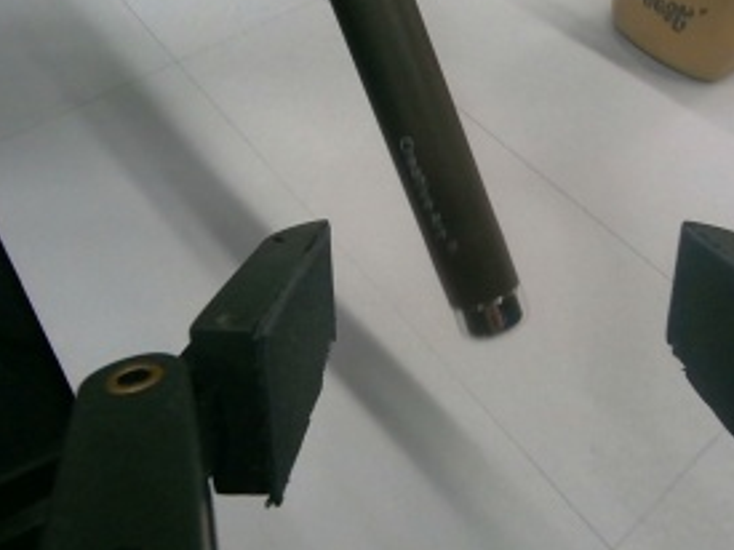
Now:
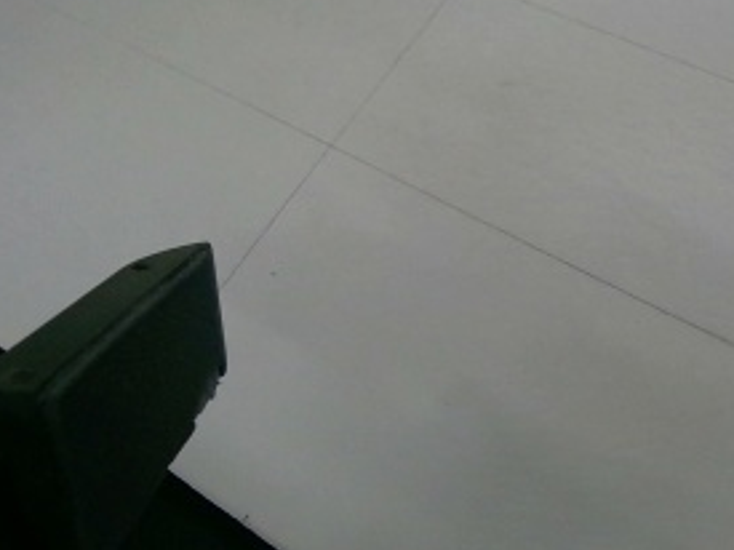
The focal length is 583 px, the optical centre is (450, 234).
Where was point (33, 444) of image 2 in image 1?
on the gripper
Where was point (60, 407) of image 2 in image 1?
on the gripper
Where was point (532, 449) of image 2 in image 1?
out of view
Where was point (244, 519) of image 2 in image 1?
out of view
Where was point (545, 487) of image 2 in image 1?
out of view
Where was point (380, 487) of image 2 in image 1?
out of view
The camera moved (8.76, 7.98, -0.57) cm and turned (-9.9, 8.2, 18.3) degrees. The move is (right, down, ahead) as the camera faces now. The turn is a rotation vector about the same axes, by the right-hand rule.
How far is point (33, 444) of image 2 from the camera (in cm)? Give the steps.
Same point in image 1: it moves with the camera, so can't triangulate
Estimated depth ≈ 5.6 cm
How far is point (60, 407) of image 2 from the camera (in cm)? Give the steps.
Same point in image 1: it moves with the camera, so can't triangulate
Estimated depth ≈ 5.6 cm
